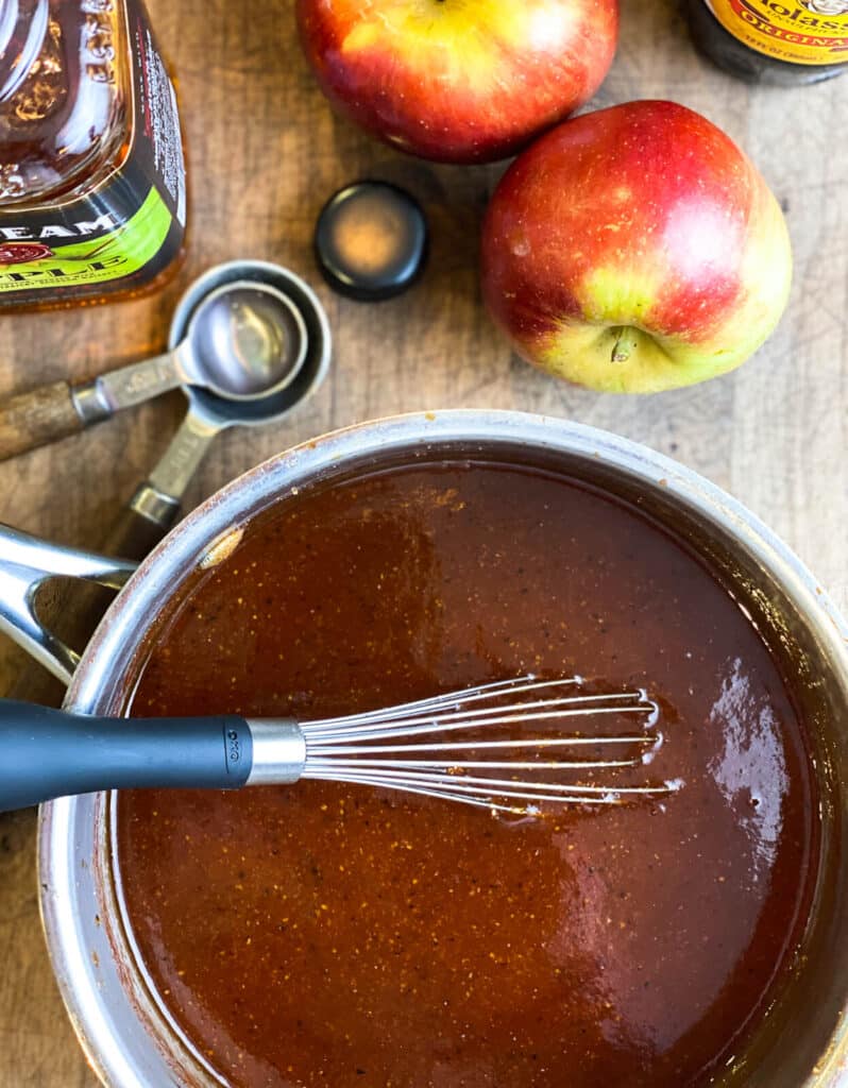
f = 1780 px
**Give me the range from the camera to the black bottle cap.**
19.1 inches.

**the red and yellow apple located at <634, 252> broader than 2.3 inches
Answer yes or no.**
Yes.

**Do you know how wide the black bottle cap is?**
1.3 inches.

